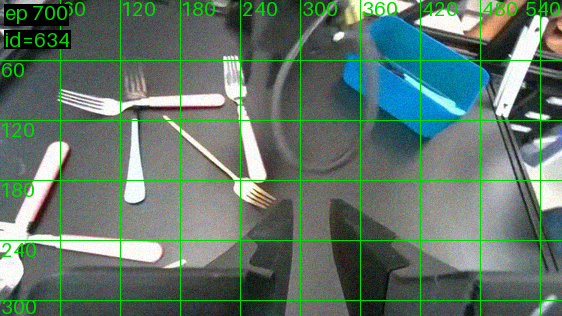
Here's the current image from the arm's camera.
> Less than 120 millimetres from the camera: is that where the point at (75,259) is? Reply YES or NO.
NO
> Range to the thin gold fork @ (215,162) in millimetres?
344 millimetres
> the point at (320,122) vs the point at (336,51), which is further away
The point at (336,51)
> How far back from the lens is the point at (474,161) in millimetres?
407 millimetres
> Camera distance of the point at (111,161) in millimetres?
329 millimetres
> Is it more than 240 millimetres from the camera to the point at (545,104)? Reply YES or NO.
YES
